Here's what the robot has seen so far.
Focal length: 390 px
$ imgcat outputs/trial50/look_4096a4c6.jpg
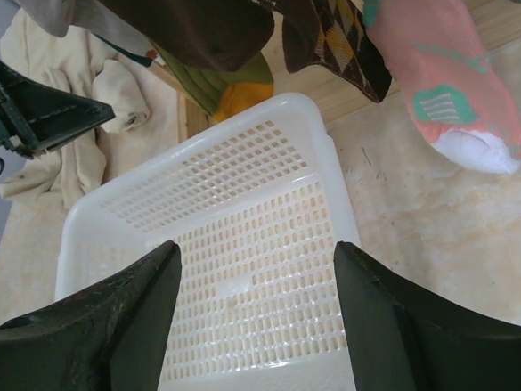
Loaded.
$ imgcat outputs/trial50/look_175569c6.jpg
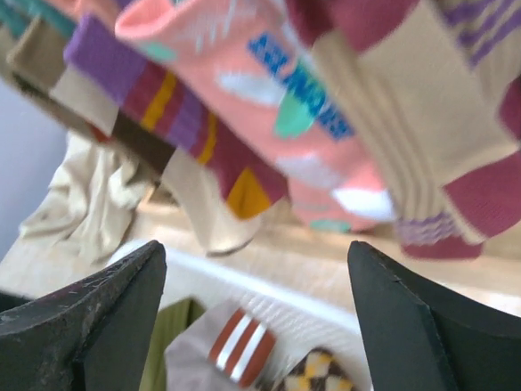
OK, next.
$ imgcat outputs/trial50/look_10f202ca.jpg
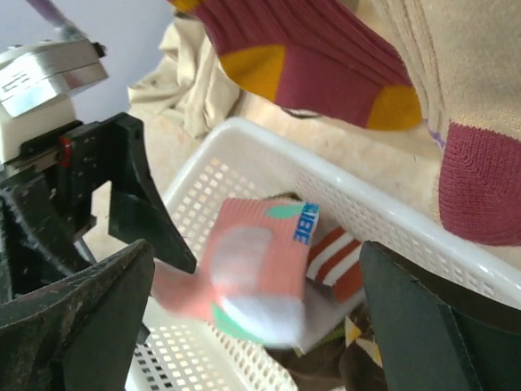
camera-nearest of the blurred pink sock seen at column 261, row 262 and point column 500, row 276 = point column 500, row 276
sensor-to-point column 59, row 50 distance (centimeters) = 19
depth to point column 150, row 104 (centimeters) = 56
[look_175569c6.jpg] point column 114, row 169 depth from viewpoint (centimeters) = 66
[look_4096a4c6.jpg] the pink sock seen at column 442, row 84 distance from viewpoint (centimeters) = 24
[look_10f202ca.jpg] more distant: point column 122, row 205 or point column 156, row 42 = point column 156, row 42
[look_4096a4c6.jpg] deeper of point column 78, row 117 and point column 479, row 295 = point column 78, row 117
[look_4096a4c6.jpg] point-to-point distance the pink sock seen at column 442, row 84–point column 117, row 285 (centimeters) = 23
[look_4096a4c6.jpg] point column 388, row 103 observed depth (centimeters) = 40
